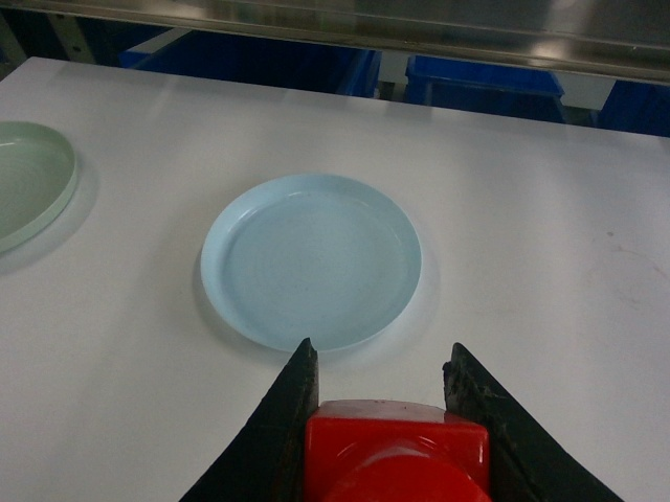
Which way, up or down in the image, would the red block near (371, 450) have to slide to end up at the green plate near (38, 161)?
up
The direction from the light blue plate near (312, 255) to the red block near (371, 450) in the image: down or up?
down
The green plate near (38, 161) is the destination. Which way should the red block near (371, 450) be pushed: left or right?
left
Hey, can you tell me if the light blue plate near (312, 255) is wider than 350 millimetres? Return a boolean.
false
